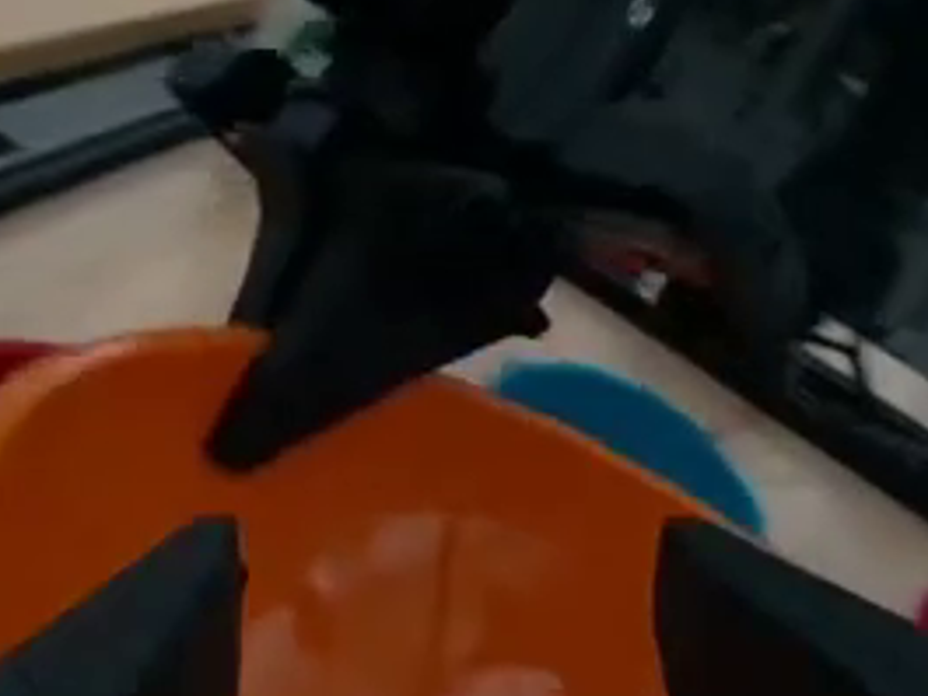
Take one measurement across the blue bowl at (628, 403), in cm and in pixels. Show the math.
Actual size ≈ 12.6 cm
Edges: (523, 364), (750, 489)
Size in pixels = √((750 − 523)² + (489 − 364)²) = 259 px
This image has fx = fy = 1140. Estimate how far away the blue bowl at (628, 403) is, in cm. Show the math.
Depth = focal length × actual size ÷ size in pixels = 1140 × 12.6 ÷ 259 = 55.5 cm
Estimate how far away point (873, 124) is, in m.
0.61
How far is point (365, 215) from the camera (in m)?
0.25
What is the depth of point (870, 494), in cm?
72.2
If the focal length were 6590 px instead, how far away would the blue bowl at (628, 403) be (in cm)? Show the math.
Depth = focal length × actual size ÷ size in pixels = 6590 × 12.6 ÷ 259 = 320.6 cm
